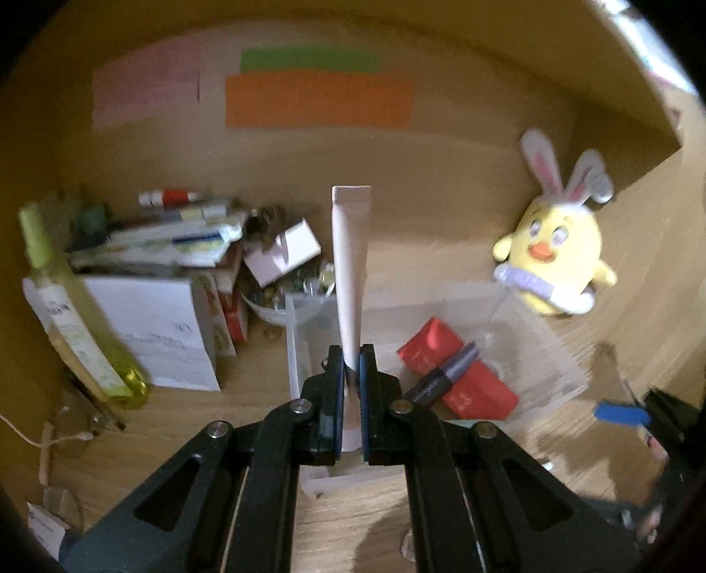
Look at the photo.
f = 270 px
- What is the depth value of the pale pink tube seen at [351, 260], in inches? Format: JSON
- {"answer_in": 3.5}
- Taking the surface at [208, 340] as the reference, how far behind it is the surface at [366, 162] in depth, in inches? Format: JSON
- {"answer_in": 3.1}
- Depth estimate for the surface at [198, 406], please. (in inches) Format: JSON
- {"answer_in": 8.4}
- Need to know the nearer one: the surface at [210, 331] or the surface at [475, 132]. Format: JSON
- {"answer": "surface at [210, 331]"}
- How far off is the surface at [452, 350] from whoever took this picture, in inches? Format: JSON
- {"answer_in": 9.9}
